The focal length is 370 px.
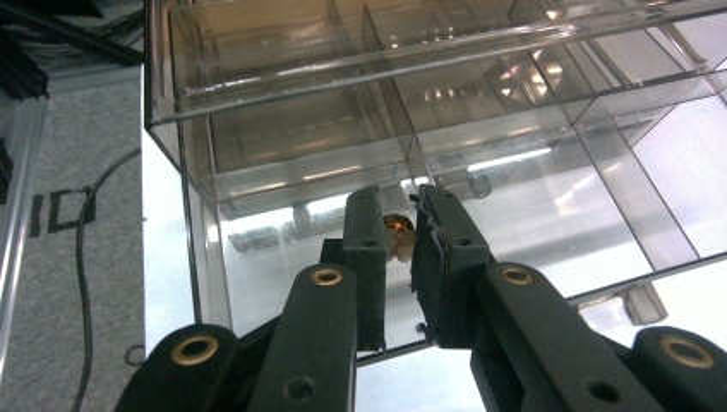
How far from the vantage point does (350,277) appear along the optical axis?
0.241 feet

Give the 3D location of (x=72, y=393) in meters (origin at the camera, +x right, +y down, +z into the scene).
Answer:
(-0.572, 0.369, 0.727)

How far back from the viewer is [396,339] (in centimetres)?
18.1

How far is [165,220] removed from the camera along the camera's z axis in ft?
0.690

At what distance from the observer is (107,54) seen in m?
1.048

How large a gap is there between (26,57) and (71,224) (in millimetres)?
529

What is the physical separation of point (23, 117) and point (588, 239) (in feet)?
4.423

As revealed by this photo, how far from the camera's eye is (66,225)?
0.884m

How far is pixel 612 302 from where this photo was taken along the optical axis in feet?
0.624

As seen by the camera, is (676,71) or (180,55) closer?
(180,55)

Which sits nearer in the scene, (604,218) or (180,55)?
(180,55)

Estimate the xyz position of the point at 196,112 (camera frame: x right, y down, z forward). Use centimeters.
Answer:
(-4.9, -2.8, 10.9)

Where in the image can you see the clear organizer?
(412, 110)

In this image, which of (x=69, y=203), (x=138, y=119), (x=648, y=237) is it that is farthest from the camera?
(x=138, y=119)

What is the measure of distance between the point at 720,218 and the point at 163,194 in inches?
12.77

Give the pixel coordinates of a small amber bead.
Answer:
(396, 225)

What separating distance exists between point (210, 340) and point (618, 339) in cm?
19.8

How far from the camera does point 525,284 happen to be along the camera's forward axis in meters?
0.070

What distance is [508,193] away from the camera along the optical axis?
219 millimetres
